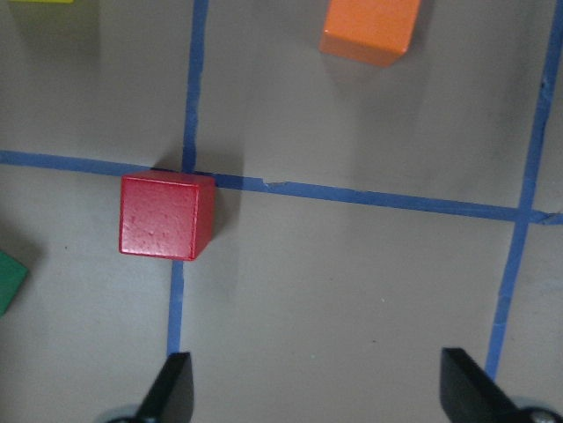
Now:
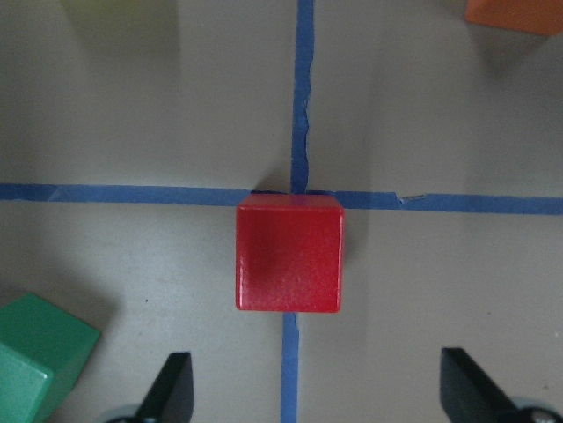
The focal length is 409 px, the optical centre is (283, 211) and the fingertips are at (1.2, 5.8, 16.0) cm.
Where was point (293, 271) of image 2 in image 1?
[160, 227]
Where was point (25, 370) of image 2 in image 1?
out of view
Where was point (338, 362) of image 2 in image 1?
[213, 306]
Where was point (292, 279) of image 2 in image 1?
[160, 234]
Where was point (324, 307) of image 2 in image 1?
[183, 255]
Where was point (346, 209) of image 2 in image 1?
[222, 188]
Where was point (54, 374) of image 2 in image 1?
out of view
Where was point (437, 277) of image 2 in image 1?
[292, 247]
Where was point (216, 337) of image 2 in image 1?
[118, 279]
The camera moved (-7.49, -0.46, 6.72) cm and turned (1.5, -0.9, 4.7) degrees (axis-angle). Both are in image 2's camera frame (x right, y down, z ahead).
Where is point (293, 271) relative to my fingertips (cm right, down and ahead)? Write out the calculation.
Match in image 1: (160, 227)
Lens distortion: small
Corrected for the turn = (160, 227) rotated by (-1.5, 0.9, -4.7) degrees = (169, 247)
Disparity in x = 169 - 293 = -124 px
Pixels from centre = 169 - 283 = -114 px
Depth = (focal length × move right - pixels from centre × move ahead) / disparity = (409 × (-7.49) - (-114) × 6.72) / (-124) = (-3063.41 - (-766.08)) / (-124) = -2297.33 / (-124) = 18.5 cm
Right of the camera = (x - centre x) × depth / focal length = (293 - 283) × 18.5 / 409 = 0.5 cm
Down from the camera = (y - centre y) × depth / focal length = (271 - 211) × 18.5 / 409 = 2.7 cm
From the fingertips = (right, down, depth) - fingertips = (0.5, 2.7, 18.5) - (1.2, 5.8, 16.0) = (-0.7, -3.1, 2.5) cm
Is that point where the fingertips would close? no
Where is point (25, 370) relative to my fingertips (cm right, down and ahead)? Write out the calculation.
Match in image 1: out of view, so can't triangulate
Depth ≈ 19.3 cm
Right of the camera = (x - centre x) × depth / focal length = (25 - 283) × 19.3 / 409 = -12.2 cm
Down from the camera = (y - centre y) × depth / focal length = (370 - 211) × 19.3 / 409 = 7.5 cm
From the fingertips = (right, down, depth) - fingertips = (-12.2, 7.5, 19.3) - (1.2, 5.8, 16.0) = (-13.4, 1.7, 3.3) cm
Is that point where the fingertips would close? no
